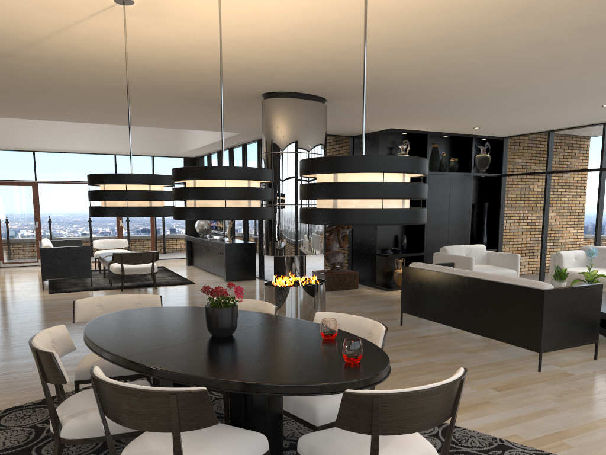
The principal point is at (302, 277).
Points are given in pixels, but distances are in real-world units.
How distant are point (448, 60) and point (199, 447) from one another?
12.8ft

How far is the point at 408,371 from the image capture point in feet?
15.5

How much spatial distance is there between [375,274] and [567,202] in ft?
11.2

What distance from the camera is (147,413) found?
202 centimetres

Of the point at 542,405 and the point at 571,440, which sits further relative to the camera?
the point at 542,405

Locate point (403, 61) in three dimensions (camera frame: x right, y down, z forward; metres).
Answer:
(0.88, -1.90, 4.59)

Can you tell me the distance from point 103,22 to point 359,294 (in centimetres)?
595

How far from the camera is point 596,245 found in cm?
831

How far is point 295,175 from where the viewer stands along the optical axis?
599 cm

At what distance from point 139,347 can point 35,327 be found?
14.5ft

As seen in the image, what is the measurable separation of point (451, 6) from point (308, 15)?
92 cm

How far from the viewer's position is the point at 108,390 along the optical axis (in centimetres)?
208

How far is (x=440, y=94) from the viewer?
19.6 ft

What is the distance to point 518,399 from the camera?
404 centimetres

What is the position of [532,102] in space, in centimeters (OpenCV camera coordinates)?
(283, -216, 644)

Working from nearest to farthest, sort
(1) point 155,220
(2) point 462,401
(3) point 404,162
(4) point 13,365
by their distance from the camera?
(3) point 404,162 → (2) point 462,401 → (4) point 13,365 → (1) point 155,220

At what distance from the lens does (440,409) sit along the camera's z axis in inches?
81.6

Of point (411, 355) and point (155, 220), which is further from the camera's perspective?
point (155, 220)

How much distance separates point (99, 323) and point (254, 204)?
1.29m

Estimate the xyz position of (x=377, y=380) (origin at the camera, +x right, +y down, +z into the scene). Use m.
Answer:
(0.32, 0.44, 2.27)

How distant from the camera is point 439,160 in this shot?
30.5 ft

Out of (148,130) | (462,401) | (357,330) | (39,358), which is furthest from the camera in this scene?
(148,130)

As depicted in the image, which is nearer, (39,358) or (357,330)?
(39,358)
